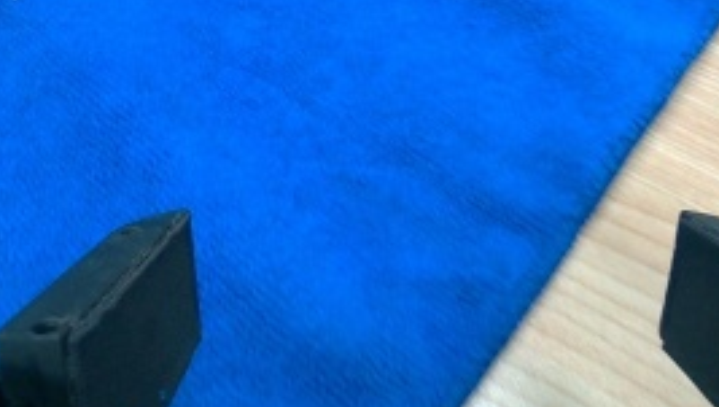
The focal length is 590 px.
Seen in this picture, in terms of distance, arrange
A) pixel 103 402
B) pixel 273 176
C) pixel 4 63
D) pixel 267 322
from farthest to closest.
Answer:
pixel 4 63, pixel 273 176, pixel 267 322, pixel 103 402

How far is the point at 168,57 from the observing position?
181 mm

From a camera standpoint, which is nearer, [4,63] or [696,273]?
[696,273]

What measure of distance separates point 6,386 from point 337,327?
7.9cm

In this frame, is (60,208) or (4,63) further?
(4,63)

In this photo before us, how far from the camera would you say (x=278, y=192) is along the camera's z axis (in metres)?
0.156

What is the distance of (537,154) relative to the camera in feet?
0.535

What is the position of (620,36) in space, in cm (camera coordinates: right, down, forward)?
(8.6, -5.5, 18.9)

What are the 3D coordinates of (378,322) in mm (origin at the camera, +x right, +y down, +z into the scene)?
(4, 27, 136)

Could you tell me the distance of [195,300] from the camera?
97 millimetres

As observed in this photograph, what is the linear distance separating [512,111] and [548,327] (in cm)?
6.7

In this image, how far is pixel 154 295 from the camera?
8.2 cm

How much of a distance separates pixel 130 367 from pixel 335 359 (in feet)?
0.202

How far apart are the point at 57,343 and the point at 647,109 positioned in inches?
6.58

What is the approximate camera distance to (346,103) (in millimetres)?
174

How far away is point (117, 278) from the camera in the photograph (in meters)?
0.075

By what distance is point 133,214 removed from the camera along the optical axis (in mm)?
152

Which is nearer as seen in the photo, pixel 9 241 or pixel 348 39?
pixel 9 241

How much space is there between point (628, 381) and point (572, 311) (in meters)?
0.019

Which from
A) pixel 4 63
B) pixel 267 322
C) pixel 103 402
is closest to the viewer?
pixel 103 402

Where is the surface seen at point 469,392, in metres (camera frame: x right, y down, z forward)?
(0.024, 0.041, 0.127)

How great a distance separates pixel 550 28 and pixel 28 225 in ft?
0.544

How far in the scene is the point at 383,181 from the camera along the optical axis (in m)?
0.159
